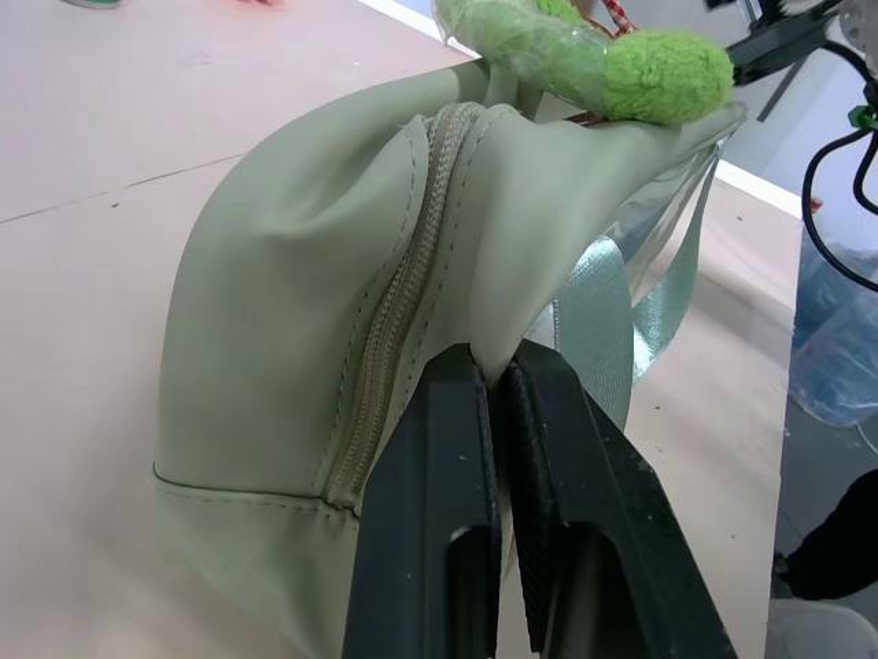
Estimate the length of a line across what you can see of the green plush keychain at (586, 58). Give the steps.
Physical size ~ 7.8 cm
Opposite edges: (440, 20), (728, 96)
Size in pixels = sqrt((728 - 440)**2 + (96 - 20)**2) = 298 px
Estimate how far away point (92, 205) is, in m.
0.28
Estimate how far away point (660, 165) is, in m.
0.13
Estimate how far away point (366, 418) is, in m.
0.11
